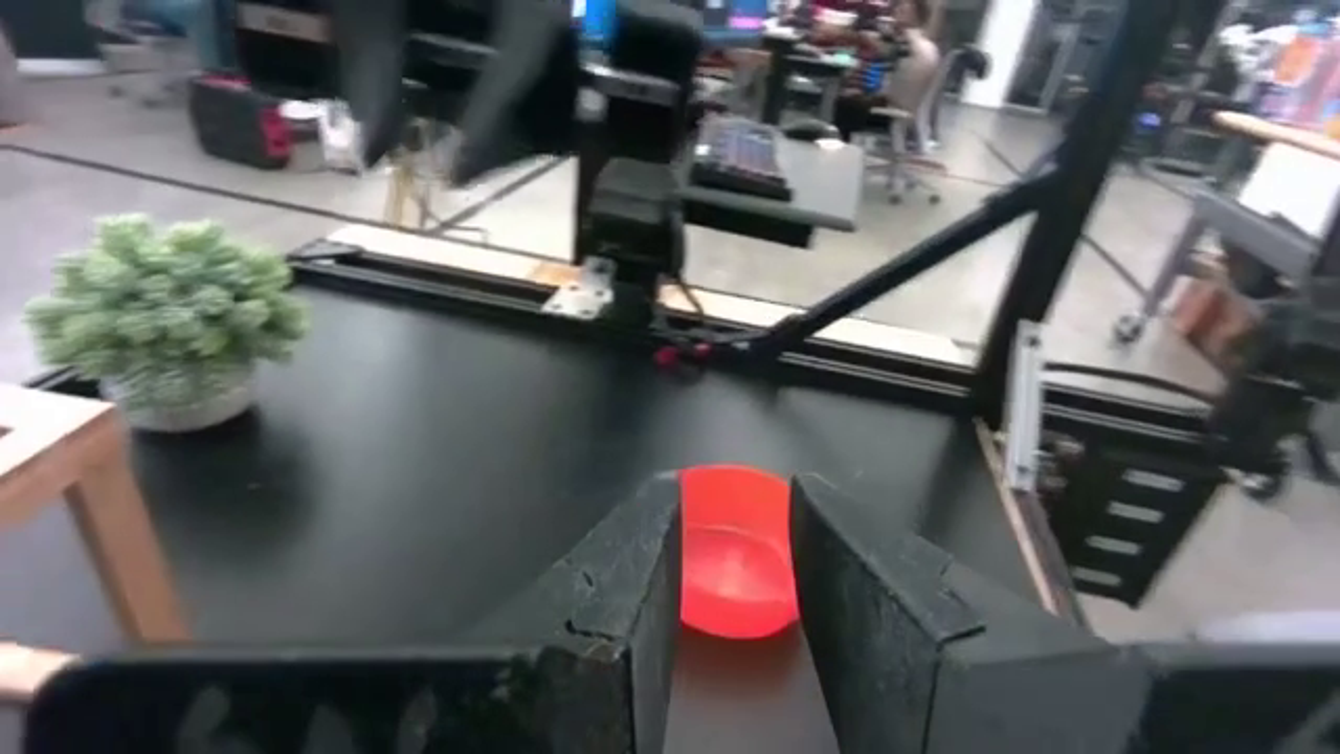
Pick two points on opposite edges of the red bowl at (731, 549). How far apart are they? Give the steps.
Physical size: about 11.9 cm
Opposite edges: (737, 465), (740, 639)
Size in the image = sqrt((740 - 737)^2 + (639 - 465)^2) = 174 px
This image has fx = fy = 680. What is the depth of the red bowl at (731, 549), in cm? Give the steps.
Distance = focal length * physical size / size in the image = 680 * 11.9 / 174 = 46.5 cm
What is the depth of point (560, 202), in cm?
359.9
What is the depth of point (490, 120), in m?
0.237
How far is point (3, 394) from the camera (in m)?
0.240
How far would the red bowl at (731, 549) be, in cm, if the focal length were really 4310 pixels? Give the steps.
Distance = focal length * physical size / size in the image = 4310 * 11.9 / 174 = 294.8 cm
